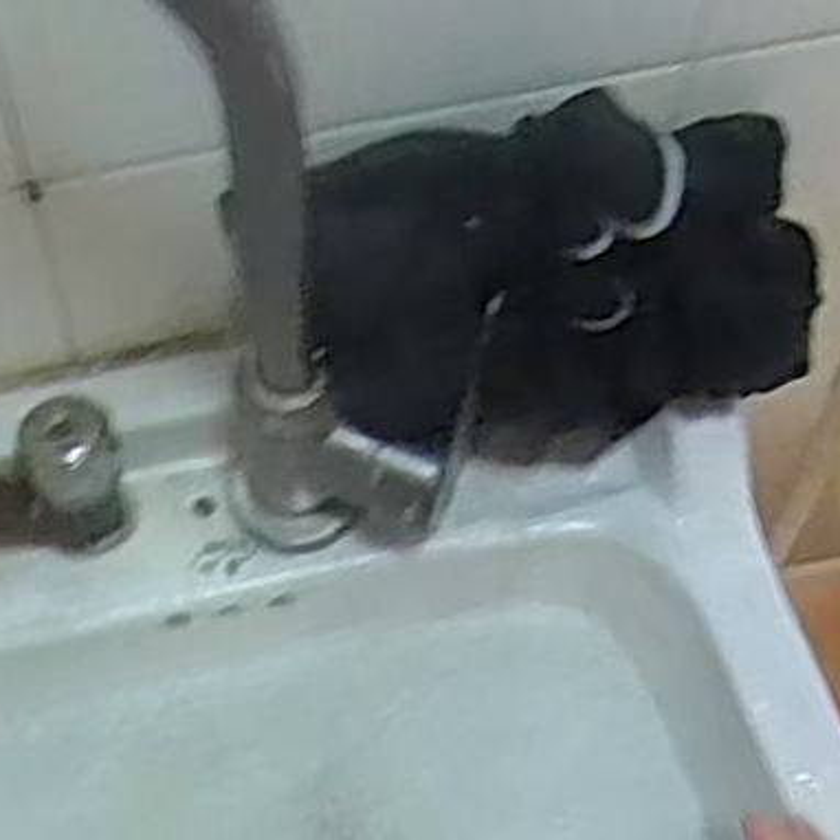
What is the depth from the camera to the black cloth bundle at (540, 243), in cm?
56.6
